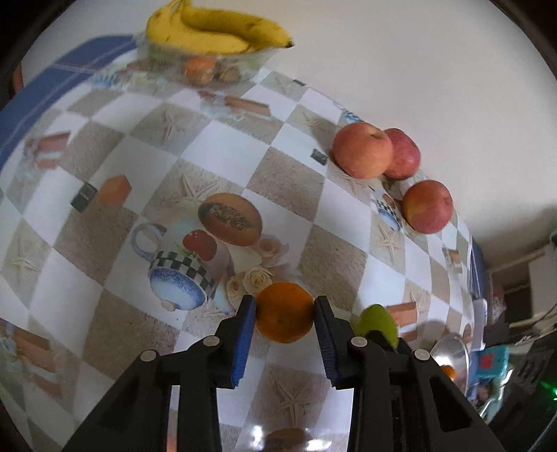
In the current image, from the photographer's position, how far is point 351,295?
0.187 meters

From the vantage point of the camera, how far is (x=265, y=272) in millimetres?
165

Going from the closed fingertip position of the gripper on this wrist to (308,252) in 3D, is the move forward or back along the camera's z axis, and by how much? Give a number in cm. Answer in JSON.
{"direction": "forward", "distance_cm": 5.1}

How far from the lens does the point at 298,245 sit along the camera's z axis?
18.0 cm

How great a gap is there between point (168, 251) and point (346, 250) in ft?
0.506

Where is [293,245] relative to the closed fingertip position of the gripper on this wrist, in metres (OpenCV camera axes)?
(0.010, -0.034, 0.048)

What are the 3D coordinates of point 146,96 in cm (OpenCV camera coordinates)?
(-15.5, -17.0, 16.3)

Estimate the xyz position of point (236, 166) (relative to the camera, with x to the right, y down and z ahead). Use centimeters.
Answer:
(-4.1, -7.0, 17.8)

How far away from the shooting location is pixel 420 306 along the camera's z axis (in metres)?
0.219

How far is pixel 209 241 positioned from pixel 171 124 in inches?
5.03

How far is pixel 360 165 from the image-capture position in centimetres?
21.1

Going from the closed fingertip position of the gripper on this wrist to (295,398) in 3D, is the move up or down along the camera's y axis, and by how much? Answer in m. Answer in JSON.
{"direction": "down", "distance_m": 0.090}

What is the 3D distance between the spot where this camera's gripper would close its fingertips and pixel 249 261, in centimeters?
4.6

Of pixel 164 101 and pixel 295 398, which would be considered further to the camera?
pixel 164 101

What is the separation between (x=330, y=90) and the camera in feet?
0.916

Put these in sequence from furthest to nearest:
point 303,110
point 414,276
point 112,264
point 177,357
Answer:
1. point 303,110
2. point 414,276
3. point 112,264
4. point 177,357

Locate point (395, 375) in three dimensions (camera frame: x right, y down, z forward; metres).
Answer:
(0.043, 0.050, 0.061)

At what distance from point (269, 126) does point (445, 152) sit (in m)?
0.330

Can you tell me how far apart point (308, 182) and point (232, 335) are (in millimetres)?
164

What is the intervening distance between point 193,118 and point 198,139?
0.033 metres

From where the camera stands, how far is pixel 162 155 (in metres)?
0.154

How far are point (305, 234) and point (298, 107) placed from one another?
0.634 ft

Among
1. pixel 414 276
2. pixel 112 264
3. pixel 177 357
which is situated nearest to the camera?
pixel 177 357

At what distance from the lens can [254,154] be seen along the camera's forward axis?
19.0cm

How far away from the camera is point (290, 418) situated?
13.3 cm

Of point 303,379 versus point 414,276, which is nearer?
point 303,379
